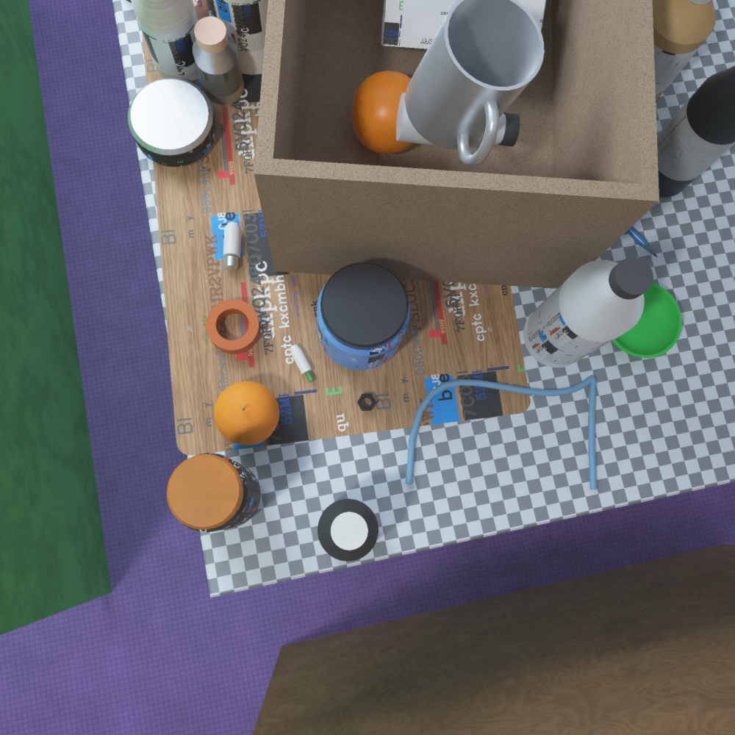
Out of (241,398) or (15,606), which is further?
(15,606)

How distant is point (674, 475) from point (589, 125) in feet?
1.151

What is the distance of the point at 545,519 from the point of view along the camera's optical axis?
71.0 centimetres

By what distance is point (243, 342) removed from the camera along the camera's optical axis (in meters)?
0.707

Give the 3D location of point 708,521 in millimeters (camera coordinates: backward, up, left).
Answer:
(-1463, -310, -686)

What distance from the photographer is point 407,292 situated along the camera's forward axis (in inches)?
29.39

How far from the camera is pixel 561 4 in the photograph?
0.781m

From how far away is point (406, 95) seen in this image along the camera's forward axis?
2.126ft

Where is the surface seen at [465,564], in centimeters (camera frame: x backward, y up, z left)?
(-142.0, -38.5, -19.2)

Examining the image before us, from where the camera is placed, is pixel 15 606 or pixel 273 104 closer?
pixel 273 104

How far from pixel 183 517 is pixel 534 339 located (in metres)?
0.370

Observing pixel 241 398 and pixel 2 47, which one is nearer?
pixel 241 398

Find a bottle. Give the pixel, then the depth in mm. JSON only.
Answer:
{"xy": [588, 311], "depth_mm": 596}

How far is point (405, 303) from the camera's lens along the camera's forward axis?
642 millimetres

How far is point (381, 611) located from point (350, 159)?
0.930 m

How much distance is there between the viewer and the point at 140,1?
2.203 ft

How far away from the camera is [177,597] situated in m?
1.379

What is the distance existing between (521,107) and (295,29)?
26.3 cm
